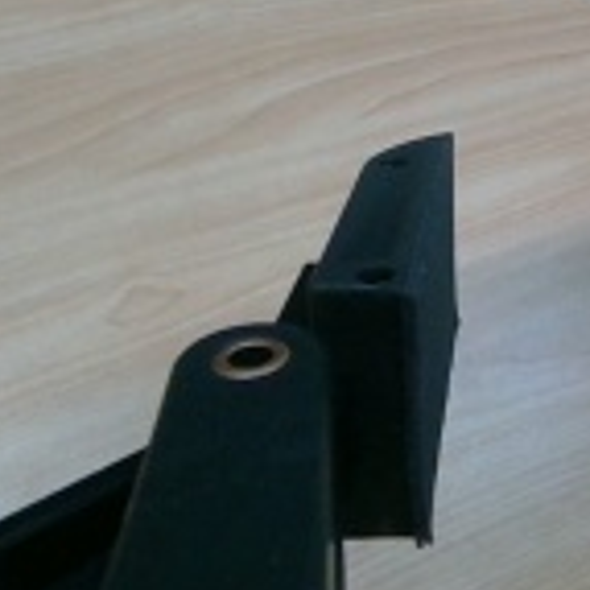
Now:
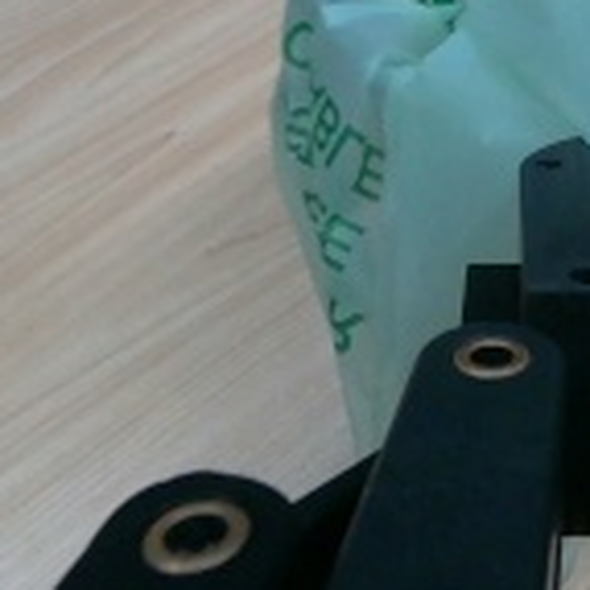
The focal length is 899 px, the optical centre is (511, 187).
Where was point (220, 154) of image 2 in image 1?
[493, 246]
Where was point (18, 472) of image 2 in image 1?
hidden
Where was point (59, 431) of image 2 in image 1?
hidden
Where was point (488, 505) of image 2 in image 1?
on the gripper
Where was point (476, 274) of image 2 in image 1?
on the gripper
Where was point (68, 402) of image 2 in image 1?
hidden
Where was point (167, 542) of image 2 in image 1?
on the gripper
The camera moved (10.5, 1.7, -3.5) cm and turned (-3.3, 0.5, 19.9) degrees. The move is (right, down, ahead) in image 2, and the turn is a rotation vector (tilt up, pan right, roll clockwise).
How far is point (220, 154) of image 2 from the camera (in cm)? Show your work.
Same point in image 1: (493, 246)
Lens distortion: small
Corrected for the turn = (493, 246) rotated by (3.3, -0.5, -19.9) degrees = (498, 199)
Parallax in x = 498 - 220 = 278 px
Pixels from centre = 498 - 511 = -13 px
Depth = (focal length * move right - pixels from centre * move ahead) / parallax = (899 * 10.5 - (-13) * (-3.5)) / 278 = (9439.5 - 45.5) / 278 = 9394 / 278 = 33.8 cm
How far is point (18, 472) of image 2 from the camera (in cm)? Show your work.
Same point in image 1: hidden, so can't triangulate
Estimated depth: about 25.9 cm
